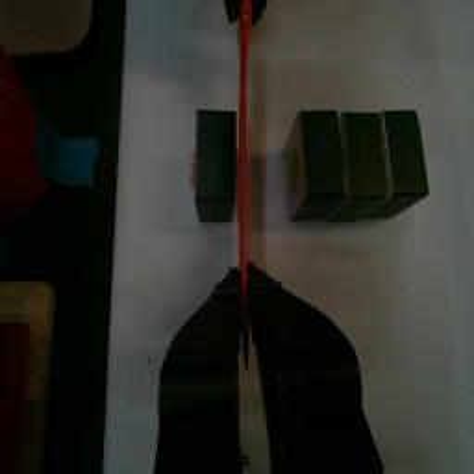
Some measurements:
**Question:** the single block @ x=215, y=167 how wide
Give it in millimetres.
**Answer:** Approx. 17 millimetres

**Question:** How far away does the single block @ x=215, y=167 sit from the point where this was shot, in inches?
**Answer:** Approx. 4.9 inches

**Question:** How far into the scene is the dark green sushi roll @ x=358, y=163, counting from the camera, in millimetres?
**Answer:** Approx. 123 millimetres

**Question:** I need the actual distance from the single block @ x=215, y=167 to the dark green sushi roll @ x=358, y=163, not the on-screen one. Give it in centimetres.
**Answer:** Approx. 6.2 centimetres

